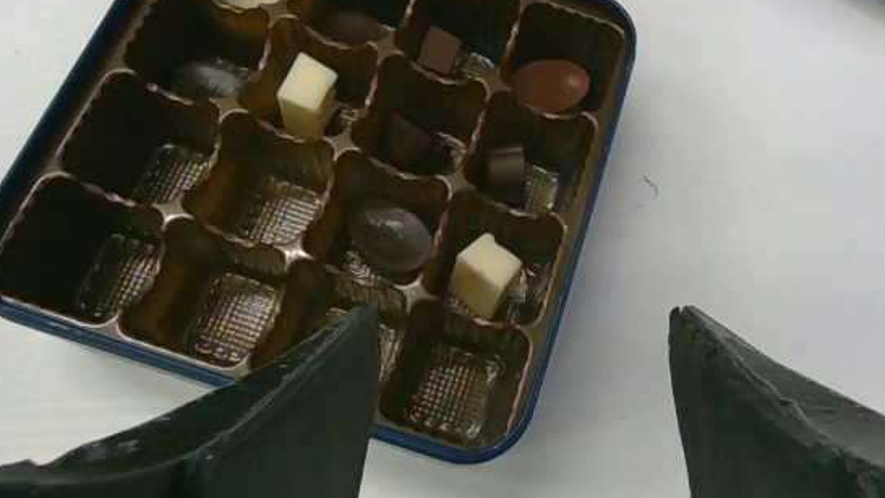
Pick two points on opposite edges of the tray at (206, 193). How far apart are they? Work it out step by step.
Physical size ≈ 18.2 cm
Edge pixels: (69, 77), (580, 244)
Size in pixels = √((580 - 69)² + (244 - 77)²) = 538 px
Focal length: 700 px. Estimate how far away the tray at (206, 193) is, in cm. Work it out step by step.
Depth = focal length · physical size / size in pixels = 700 · 18.2 / 538 = 23.7 cm
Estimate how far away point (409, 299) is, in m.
0.234
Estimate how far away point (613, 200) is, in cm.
31.0
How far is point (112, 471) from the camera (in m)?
0.064
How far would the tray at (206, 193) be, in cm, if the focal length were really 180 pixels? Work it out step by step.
Depth = focal length · physical size / size in pixels = 180 · 18.2 / 538 = 6.1 cm
